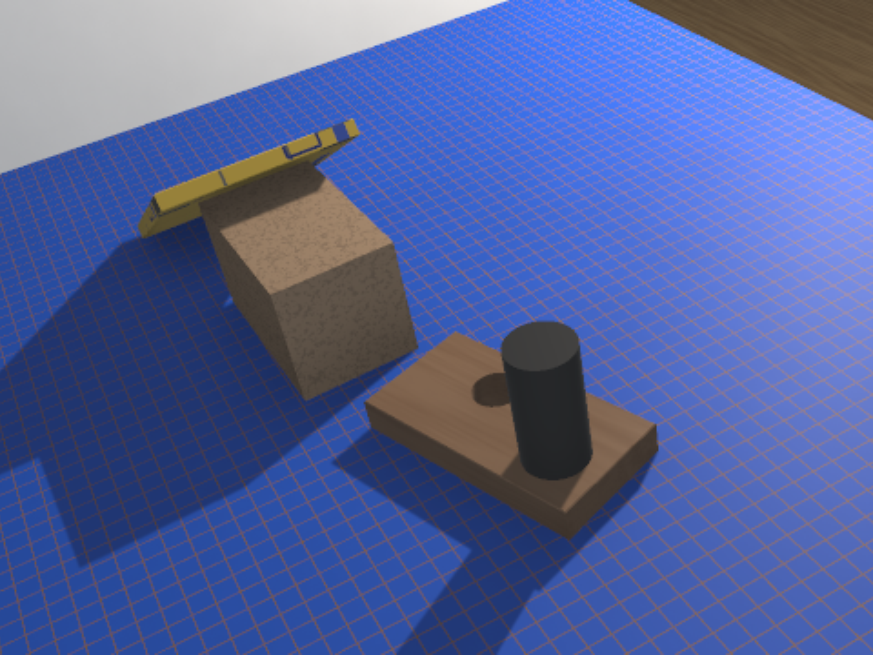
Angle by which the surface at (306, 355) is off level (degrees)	90
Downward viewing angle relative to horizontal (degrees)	37
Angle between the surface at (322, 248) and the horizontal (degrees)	0
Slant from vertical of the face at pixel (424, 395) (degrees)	90
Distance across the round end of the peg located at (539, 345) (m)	0.028
